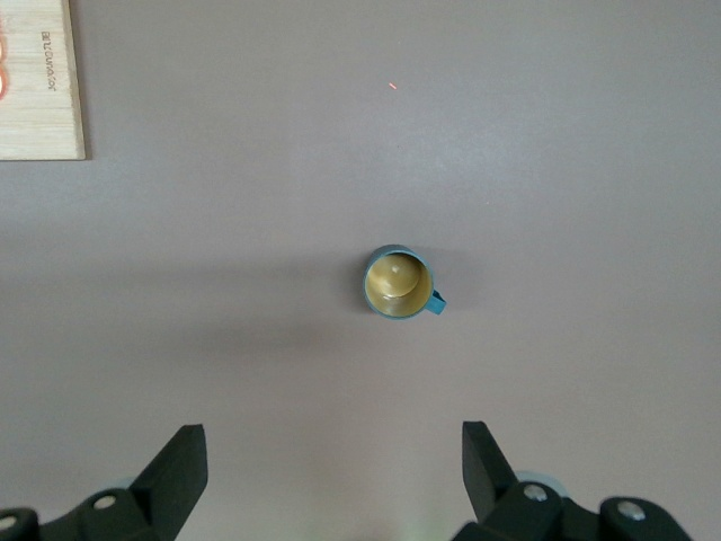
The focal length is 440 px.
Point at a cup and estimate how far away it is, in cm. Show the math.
Location: (399, 290)
Endpoints: (397, 244), (407, 318)
Span in the image = sqrt((407 - 397)**2 + (318 - 244)**2) = 75 px
Real span ~ 9.6 cm
Distance from the camera = focal length * real span / span in the image = 440 * 9.6 / 75 = 56.3 cm
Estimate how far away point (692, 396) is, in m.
0.613
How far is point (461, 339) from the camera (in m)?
0.610
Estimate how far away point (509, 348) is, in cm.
61.0
